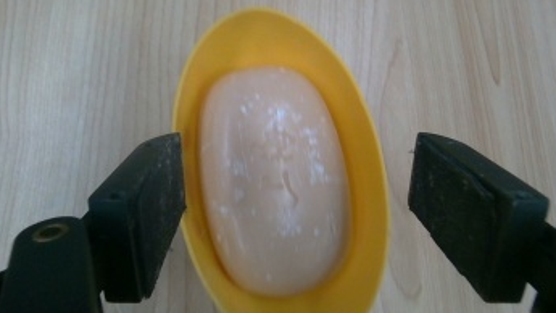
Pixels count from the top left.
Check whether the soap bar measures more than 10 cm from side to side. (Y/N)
N
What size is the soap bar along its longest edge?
Roughly 8.5 cm.
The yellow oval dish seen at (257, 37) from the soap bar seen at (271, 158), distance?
roughly 5.2 cm
